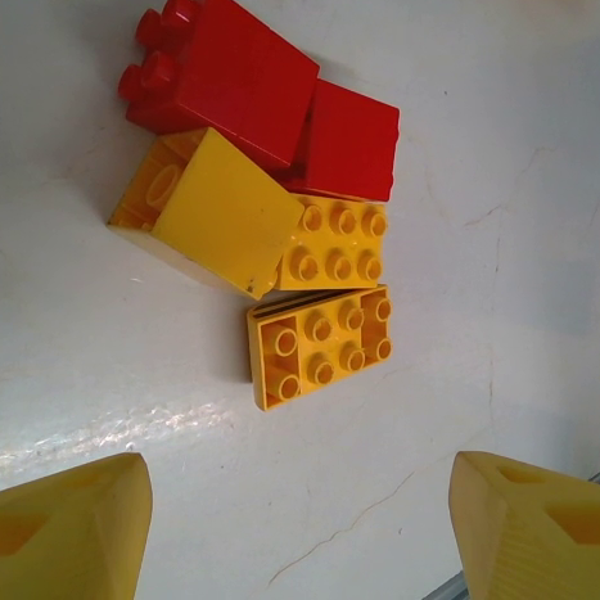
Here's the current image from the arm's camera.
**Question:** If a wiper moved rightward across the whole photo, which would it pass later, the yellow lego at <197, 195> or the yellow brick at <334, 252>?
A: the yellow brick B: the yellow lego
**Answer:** A: the yellow brick

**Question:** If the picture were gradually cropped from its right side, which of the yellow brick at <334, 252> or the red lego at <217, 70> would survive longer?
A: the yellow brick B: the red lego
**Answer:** B: the red lego

